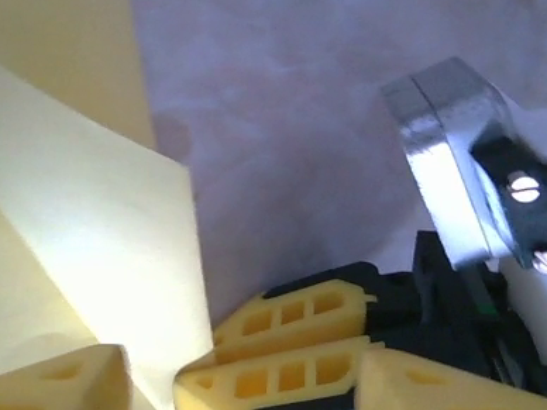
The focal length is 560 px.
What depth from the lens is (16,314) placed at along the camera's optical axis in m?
0.14

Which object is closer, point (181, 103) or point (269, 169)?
point (181, 103)

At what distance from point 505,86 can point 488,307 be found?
15.4 centimetres

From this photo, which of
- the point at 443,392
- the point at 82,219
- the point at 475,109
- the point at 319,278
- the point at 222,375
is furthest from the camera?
the point at 319,278

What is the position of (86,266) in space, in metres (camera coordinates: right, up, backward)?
(-0.051, -0.017, -0.149)

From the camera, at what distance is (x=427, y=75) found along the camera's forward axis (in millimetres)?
141

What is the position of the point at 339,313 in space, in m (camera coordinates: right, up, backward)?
(0.019, -0.032, -0.168)

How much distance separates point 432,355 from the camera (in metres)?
0.14

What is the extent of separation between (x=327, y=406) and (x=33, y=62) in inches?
4.45

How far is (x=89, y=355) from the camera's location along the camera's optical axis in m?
0.09

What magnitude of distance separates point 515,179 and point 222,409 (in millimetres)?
93

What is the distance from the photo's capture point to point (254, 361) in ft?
0.54

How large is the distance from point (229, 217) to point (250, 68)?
49 millimetres

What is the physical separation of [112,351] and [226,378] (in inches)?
3.09

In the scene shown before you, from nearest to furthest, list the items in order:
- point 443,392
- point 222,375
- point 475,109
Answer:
point 443,392 → point 475,109 → point 222,375

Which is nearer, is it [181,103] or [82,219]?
[82,219]

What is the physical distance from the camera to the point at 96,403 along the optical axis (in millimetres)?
79

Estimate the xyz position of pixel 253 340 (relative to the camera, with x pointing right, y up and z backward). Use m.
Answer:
(-0.006, -0.041, -0.171)

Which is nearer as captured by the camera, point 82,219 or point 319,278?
point 82,219

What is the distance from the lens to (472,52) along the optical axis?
252 millimetres

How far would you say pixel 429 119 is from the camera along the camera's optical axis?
0.12 metres

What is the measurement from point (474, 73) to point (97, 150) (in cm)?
9.3

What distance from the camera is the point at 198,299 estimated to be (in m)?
0.16
